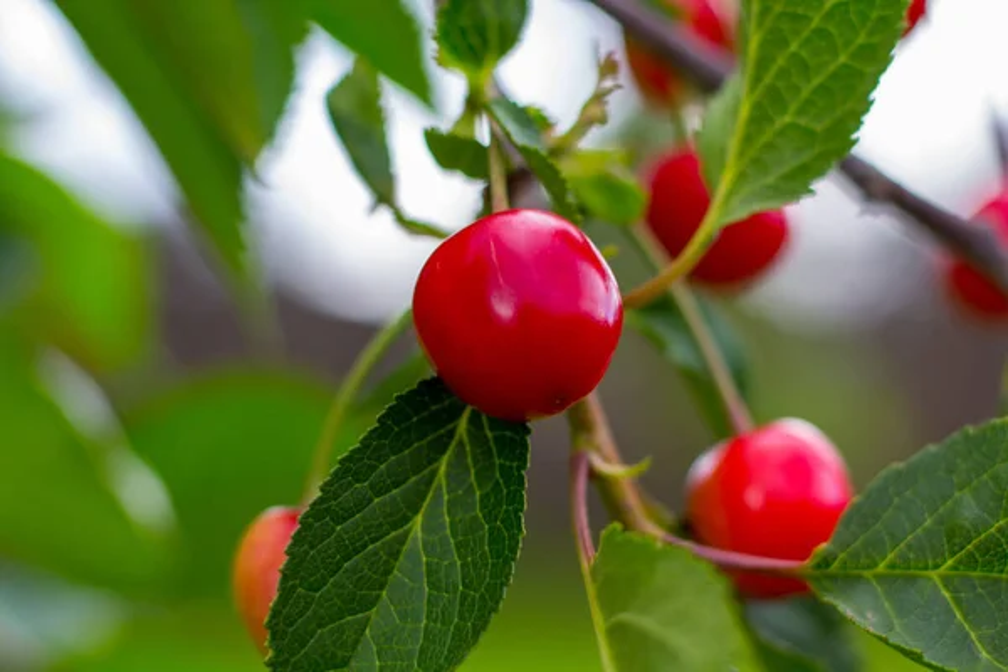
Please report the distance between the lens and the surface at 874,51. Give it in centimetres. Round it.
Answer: 18 cm.
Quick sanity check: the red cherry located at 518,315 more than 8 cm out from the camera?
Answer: Yes.
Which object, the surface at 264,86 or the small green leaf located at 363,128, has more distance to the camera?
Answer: The surface at 264,86.
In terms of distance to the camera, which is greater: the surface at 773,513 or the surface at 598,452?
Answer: The surface at 773,513.
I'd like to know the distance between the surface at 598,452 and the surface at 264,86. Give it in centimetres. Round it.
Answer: 7 cm.
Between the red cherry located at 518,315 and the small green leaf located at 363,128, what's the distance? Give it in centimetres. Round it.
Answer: 3 cm.
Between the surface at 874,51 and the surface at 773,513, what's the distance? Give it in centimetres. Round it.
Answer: 6 cm.
